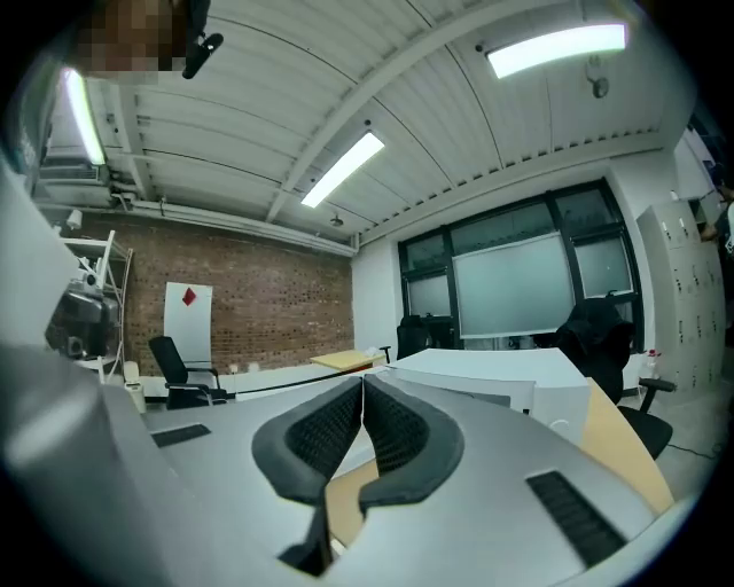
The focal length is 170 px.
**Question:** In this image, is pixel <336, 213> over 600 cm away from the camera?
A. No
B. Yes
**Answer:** A.

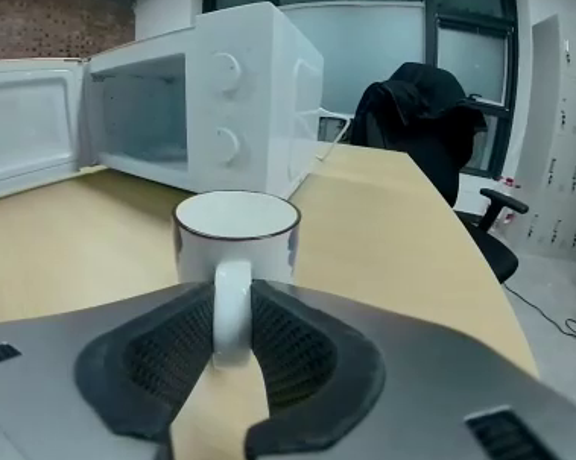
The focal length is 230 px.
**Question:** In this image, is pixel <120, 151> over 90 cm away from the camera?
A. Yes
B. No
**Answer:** B.

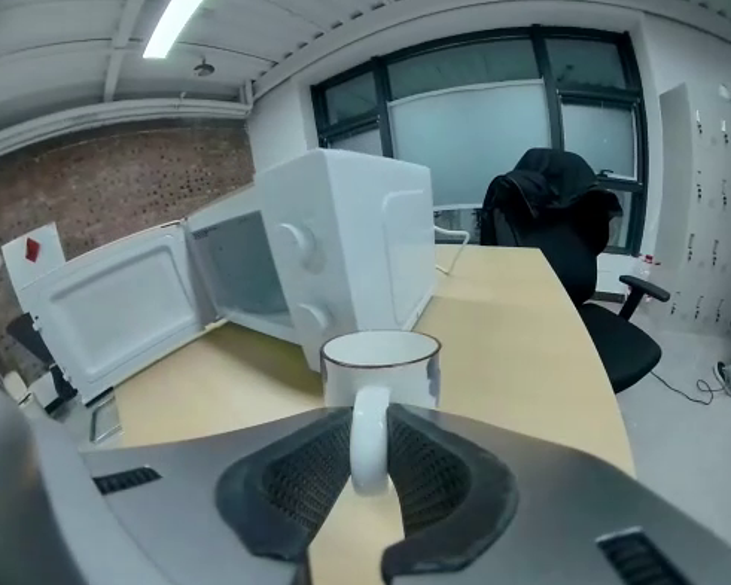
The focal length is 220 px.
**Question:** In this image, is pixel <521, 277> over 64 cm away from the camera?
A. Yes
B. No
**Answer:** B.

